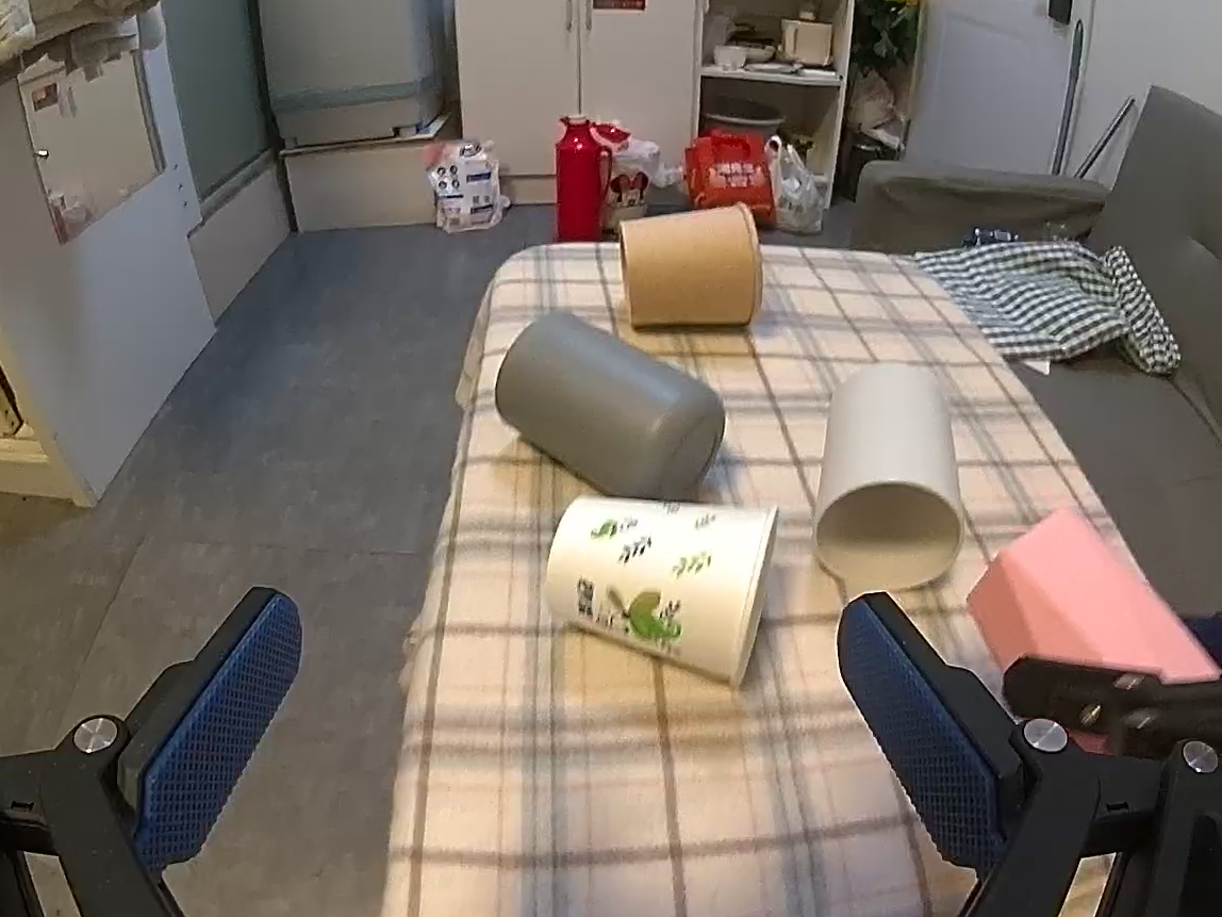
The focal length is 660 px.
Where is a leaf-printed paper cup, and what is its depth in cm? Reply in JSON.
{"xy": [662, 585], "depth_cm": 22.7}
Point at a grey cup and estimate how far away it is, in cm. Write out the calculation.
Pixel: (608, 402)
Opposite edges: (504, 360), (710, 467)
Span in pixels = √((710 − 504)² + (467 − 360)²) = 232 px
Real span ≈ 11.5 cm
Distance from the camera = focal length × real span / span in pixels = 660 × 11.5 / 232 = 32.7 cm
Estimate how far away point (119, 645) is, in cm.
77.6
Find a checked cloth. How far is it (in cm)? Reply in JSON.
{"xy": [1058, 310], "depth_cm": 79.1}
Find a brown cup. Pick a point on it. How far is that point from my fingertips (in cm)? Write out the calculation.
Where the fingertips would meet: at (565, 580), depth ≈ 13.1 cm
Brown cup: at (687, 266), depth ≈ 41.2 cm
Ahead = object depth − fingertip depth = 41.2 − 13.1 = 28.1 cm
Right of the fingertips ≈ 7.8 cm
Down from the fingertips ≈ -12.7 cm
Distance = √(ahead² + right² + down²) = √(28.1² + 7.8² + (-12.7)²) = 31.8 cm
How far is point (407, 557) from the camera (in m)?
0.95
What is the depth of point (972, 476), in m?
0.34
